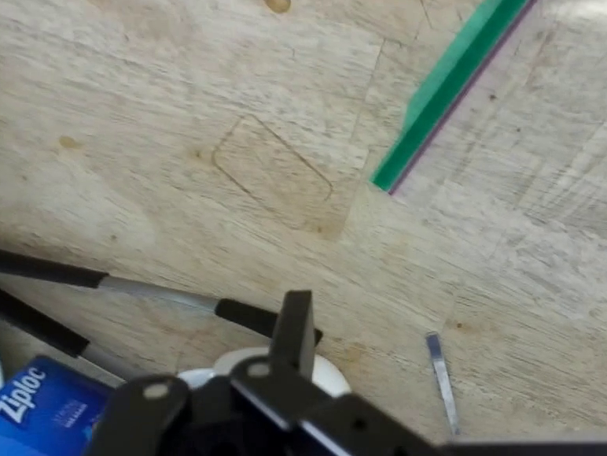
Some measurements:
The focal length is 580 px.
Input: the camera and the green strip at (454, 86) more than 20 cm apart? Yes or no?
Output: Yes
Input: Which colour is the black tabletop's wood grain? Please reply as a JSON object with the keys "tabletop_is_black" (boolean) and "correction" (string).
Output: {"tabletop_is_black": false, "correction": "The tabletop is not black; it is a light beige wood-grain surface."}
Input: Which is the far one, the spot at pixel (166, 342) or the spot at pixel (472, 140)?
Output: spot at pixel (166, 342)
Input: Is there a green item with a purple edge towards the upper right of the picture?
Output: Yes, a green item with a purple edge is visible there.
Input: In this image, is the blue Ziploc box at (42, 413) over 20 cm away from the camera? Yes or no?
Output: Yes
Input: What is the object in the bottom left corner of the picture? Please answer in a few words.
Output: A blue Ziploc package
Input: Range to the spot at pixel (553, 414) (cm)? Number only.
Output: 39.2
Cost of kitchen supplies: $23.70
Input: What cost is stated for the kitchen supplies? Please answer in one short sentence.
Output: The stated cost of the kitchen supplies is $23.70.
